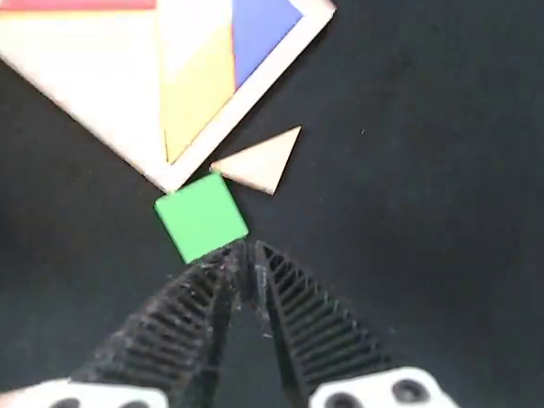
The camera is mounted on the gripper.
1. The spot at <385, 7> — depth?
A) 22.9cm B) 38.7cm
A
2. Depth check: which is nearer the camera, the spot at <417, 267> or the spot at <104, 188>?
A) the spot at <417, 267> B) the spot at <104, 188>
B
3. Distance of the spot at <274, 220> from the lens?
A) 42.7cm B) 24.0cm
B
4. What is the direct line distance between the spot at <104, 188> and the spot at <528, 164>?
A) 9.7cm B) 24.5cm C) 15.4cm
B
